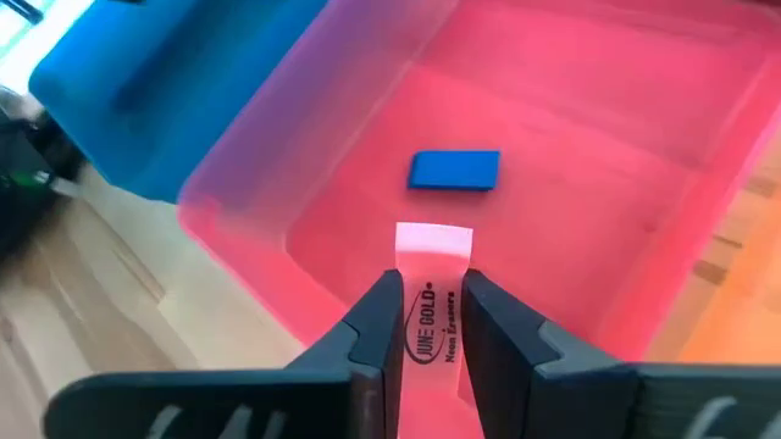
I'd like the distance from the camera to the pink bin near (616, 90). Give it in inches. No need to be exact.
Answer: About 8 in.
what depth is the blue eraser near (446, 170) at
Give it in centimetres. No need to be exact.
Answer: The depth is 21 cm.
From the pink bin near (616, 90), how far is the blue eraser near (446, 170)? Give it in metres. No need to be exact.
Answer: 0.10 m
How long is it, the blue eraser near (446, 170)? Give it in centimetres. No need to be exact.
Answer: It's about 5 cm long.
